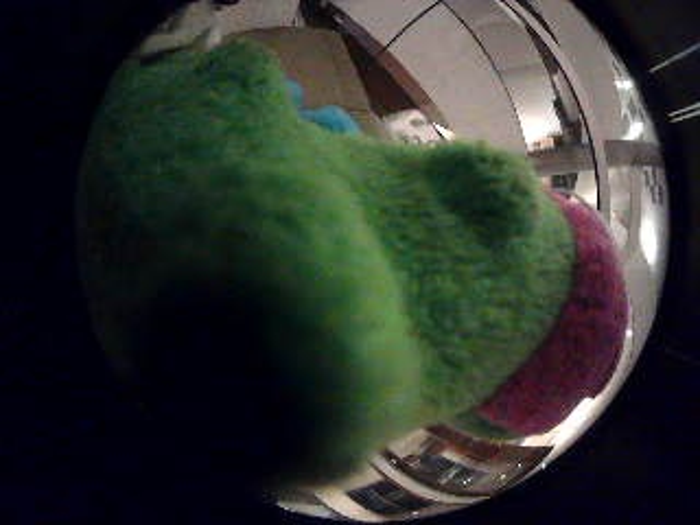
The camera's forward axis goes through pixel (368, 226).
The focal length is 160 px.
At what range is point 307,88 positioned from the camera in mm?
449

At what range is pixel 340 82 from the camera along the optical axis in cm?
51.4

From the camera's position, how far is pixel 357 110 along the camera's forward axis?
56.0 cm
